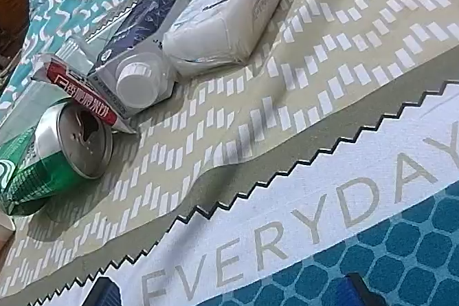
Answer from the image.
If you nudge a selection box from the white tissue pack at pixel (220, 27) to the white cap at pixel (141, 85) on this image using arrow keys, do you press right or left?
left
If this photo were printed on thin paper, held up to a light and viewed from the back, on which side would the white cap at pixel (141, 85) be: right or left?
right
